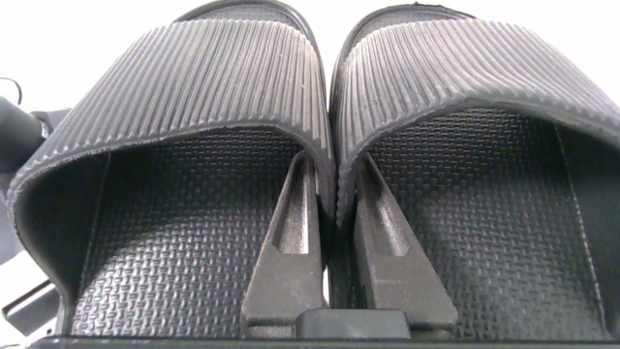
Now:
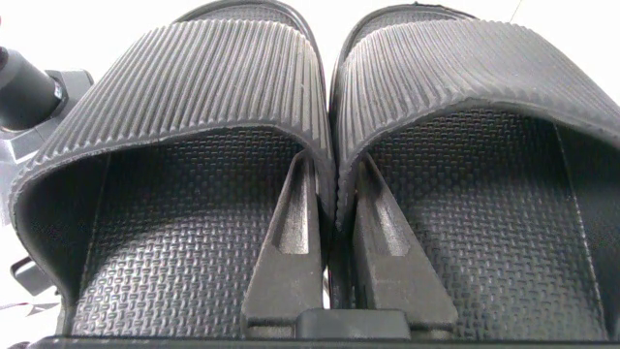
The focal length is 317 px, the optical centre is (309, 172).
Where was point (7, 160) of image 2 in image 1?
hidden
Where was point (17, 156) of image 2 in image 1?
hidden
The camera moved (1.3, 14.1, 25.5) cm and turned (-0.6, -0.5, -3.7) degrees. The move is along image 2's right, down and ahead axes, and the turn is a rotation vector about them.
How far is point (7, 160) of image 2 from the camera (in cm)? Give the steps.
In image 1: hidden, so can't triangulate
Depth by eye ≈ 39.0 cm
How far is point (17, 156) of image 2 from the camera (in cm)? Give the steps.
In image 1: hidden, so can't triangulate
Depth by eye ≈ 39.2 cm
